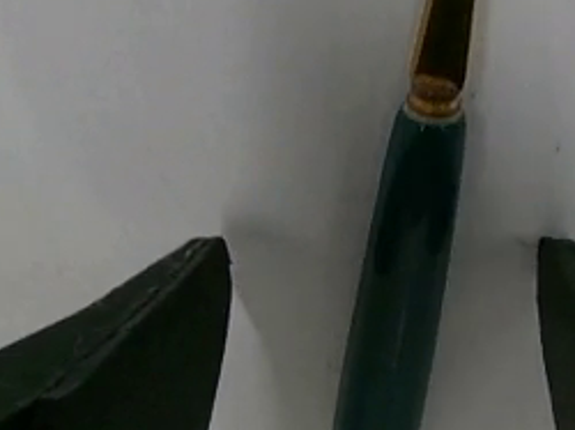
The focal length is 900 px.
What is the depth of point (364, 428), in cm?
16.2
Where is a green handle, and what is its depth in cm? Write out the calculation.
Location: (408, 256)
Opposite edges: (358, 297), (439, 312)
Span in the image = √((439 − 358)² + (312 − 297)²) = 82 px
Physical span ≈ 1.4 cm
Distance from the camera = focal length × physical span / span in the image = 900 × 1.4 / 82 = 15.4 cm
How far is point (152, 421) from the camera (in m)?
0.109
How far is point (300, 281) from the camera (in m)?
0.156
